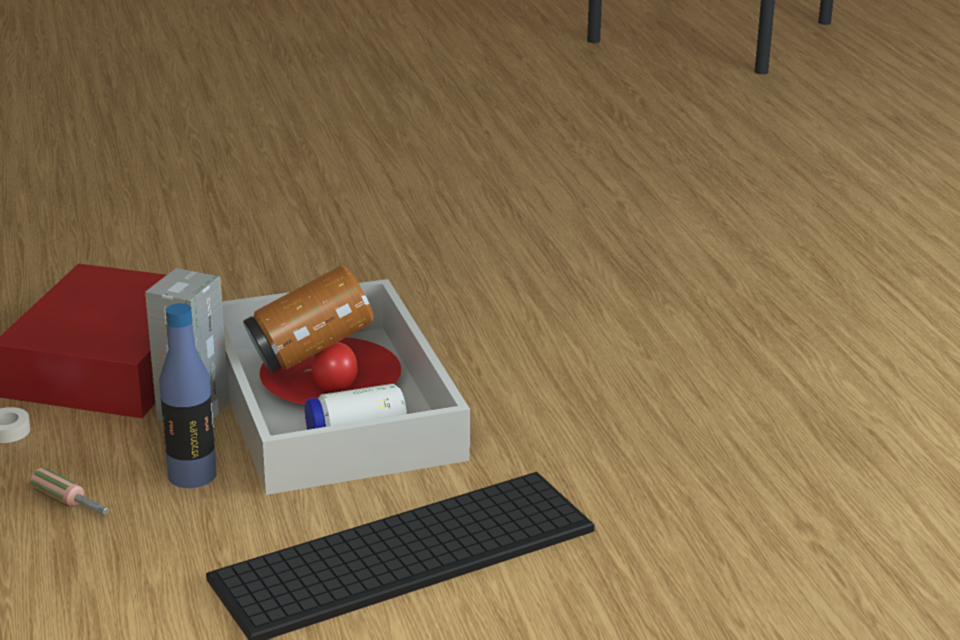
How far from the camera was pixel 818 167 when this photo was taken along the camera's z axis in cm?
298.7

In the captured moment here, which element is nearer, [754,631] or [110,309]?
[754,631]

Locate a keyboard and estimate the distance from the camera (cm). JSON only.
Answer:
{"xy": [395, 556], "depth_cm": 191.7}

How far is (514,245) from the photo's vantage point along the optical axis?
268.8 cm

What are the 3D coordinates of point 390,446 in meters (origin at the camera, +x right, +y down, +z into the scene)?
(-0.110, 0.156, 2.076)

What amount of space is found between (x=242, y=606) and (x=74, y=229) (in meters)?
1.083

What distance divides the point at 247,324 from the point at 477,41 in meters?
1.558

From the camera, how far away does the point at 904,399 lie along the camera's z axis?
226.9 cm

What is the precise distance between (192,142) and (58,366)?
3.099ft

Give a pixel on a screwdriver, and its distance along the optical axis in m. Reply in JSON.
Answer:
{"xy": [63, 490], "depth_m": 2.012}

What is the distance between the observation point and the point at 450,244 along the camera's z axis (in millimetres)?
2689

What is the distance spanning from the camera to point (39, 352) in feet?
7.211

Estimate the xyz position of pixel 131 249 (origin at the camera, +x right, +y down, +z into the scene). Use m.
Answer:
(-0.549, -0.111, 2.661)

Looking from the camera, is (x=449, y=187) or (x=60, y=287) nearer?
(x=60, y=287)

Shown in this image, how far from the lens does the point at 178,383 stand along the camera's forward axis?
6.549 feet

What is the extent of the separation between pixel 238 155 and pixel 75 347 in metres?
0.875

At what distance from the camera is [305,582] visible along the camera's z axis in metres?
1.867

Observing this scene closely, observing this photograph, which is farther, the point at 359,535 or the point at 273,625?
the point at 359,535

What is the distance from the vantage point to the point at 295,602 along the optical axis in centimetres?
184.0
